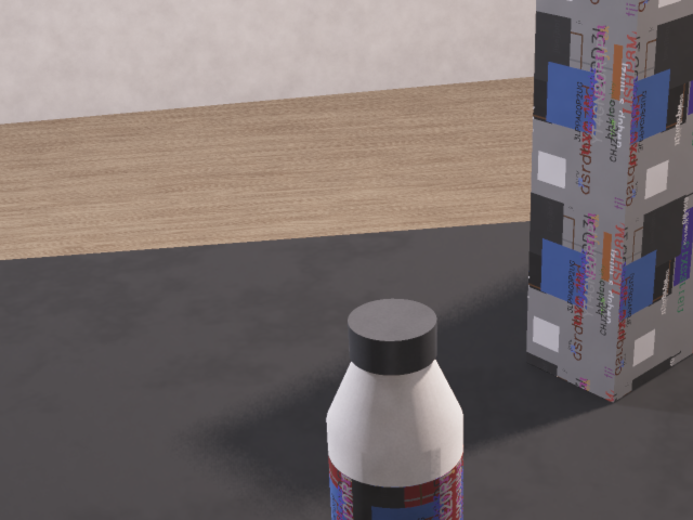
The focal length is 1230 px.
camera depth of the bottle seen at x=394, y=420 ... 409mm.
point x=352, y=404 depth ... 416mm.
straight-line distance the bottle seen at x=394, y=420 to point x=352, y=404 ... 16mm.
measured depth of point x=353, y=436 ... 414mm.
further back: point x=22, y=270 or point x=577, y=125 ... Point x=22, y=270.
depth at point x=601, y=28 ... 529mm.
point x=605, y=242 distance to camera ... 565mm.
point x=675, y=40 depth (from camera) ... 536mm.
